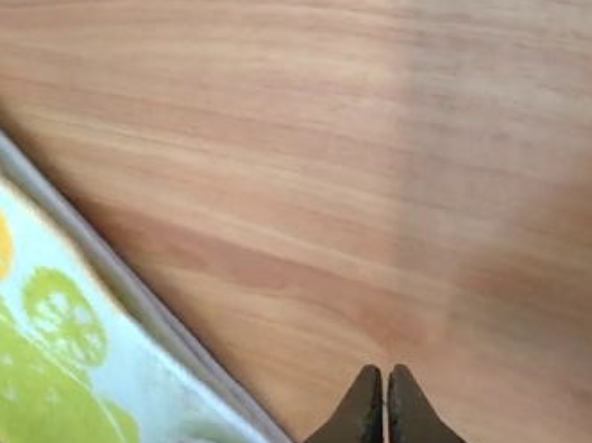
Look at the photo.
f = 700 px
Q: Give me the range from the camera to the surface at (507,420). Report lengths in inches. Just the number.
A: 6.2
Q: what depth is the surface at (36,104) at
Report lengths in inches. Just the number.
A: 8.6
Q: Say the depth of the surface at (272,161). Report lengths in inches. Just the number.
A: 6.7
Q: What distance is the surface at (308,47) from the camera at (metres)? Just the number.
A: 0.152
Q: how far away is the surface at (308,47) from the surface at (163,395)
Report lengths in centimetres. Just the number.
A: 12.5
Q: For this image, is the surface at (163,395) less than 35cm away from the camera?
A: Yes
